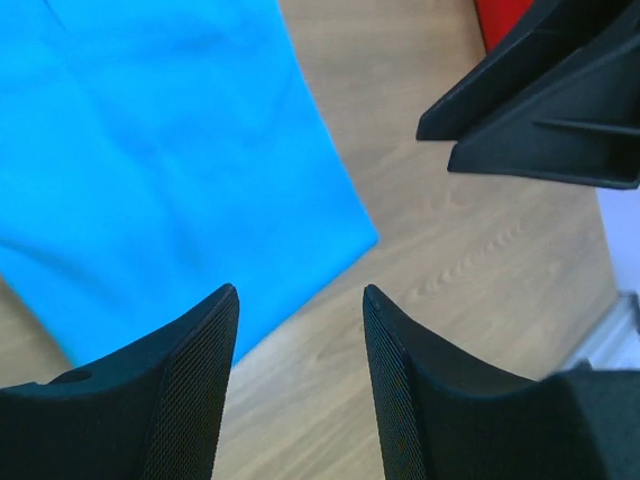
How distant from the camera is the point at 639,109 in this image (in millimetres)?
173

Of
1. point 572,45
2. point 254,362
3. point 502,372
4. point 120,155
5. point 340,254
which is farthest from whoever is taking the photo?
point 340,254

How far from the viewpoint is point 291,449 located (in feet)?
1.025

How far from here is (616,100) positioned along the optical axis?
0.564ft

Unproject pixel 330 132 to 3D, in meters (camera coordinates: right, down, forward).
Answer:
(0.009, -0.088, 0.360)

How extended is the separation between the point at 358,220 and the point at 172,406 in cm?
28.4

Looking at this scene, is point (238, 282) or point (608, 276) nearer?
point (238, 282)

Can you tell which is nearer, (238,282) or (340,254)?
(238,282)

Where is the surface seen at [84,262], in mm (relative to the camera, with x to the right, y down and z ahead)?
(-126, 12, 233)

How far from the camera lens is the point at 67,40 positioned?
0.241 metres

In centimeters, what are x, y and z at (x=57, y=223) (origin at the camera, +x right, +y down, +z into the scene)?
(-13.7, -0.9, 22.7)

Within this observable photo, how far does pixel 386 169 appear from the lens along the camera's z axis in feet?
1.301

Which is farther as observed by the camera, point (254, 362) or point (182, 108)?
point (254, 362)

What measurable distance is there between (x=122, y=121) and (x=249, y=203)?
0.094 m

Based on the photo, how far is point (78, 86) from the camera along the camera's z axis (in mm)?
239

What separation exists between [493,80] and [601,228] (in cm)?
60.9

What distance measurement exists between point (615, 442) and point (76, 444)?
5.6 centimetres

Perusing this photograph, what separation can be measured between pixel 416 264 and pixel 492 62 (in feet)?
0.783

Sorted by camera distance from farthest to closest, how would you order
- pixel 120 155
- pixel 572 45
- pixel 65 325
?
pixel 120 155, pixel 65 325, pixel 572 45

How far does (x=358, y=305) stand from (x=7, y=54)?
0.282 metres

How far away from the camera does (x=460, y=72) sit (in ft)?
1.584

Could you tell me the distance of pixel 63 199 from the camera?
230 mm

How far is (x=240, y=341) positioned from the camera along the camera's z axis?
288 mm
